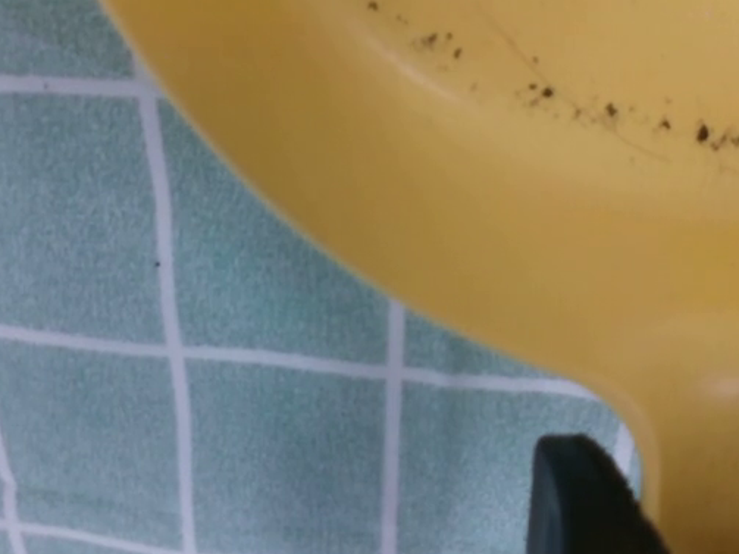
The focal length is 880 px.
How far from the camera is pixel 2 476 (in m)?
0.204

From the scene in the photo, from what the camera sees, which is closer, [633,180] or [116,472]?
[633,180]

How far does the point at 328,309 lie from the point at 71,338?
56 mm

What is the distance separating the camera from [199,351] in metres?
0.180

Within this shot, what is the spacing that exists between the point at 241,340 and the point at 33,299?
0.143 ft

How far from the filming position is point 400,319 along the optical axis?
0.169m

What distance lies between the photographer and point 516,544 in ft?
0.623

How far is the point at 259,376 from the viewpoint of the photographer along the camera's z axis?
0.591ft

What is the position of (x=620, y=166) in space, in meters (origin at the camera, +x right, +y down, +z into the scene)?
(0.039, -0.017, 0.139)

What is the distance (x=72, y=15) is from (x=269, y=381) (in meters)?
0.078

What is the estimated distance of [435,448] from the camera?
0.182m

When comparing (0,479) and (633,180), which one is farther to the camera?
(0,479)

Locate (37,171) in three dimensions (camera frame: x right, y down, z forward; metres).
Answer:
(-0.062, -0.020, 0.166)

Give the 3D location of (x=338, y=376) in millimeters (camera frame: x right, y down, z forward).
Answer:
(-6, 20, 177)

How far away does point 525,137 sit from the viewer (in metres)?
0.141

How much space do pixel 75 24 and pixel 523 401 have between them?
0.352ft

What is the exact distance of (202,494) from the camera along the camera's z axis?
19.6 centimetres

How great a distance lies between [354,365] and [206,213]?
4.2 cm

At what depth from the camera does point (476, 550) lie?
19.2 cm
